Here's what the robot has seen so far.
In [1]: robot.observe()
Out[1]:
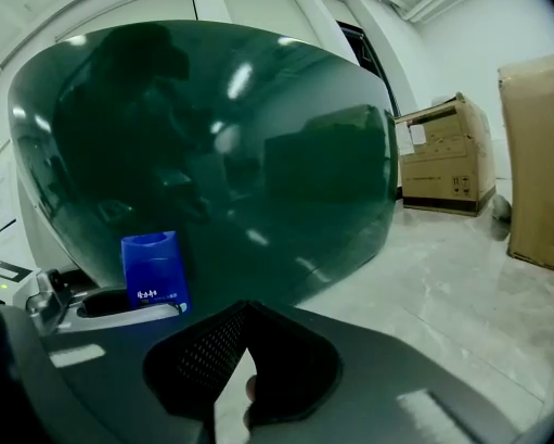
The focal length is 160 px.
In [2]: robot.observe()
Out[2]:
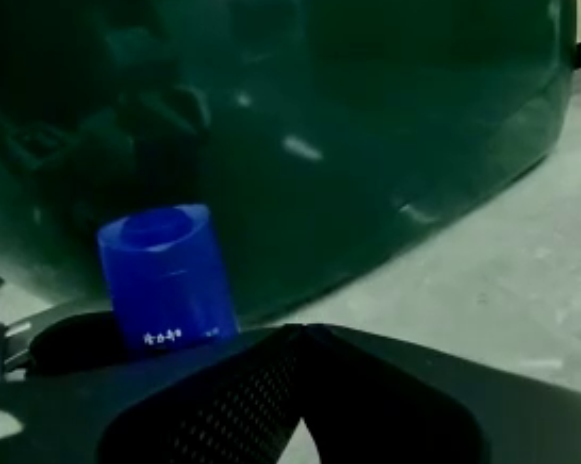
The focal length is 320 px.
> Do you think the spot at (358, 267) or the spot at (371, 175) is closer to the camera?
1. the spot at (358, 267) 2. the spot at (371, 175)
2.
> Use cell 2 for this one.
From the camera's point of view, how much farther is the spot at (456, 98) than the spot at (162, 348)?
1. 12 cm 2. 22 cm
1.
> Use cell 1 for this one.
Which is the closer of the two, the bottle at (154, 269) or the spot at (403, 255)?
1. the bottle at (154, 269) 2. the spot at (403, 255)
1.
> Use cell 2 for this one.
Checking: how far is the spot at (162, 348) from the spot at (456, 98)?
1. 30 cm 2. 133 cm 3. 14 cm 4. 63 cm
1.
